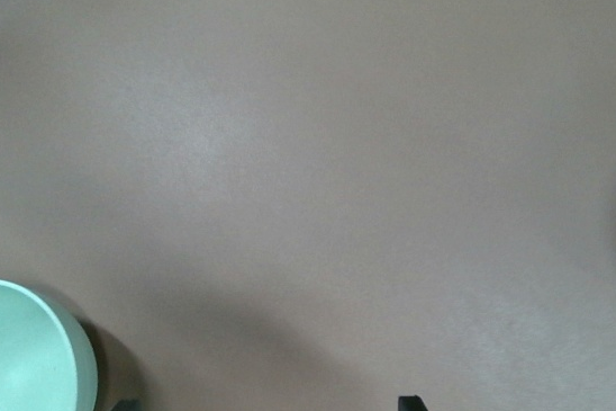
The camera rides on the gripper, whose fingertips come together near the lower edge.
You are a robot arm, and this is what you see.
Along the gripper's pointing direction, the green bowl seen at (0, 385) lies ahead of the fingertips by 5.3 in.
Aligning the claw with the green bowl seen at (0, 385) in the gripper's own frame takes 7.8 in left and 2.1 in down.
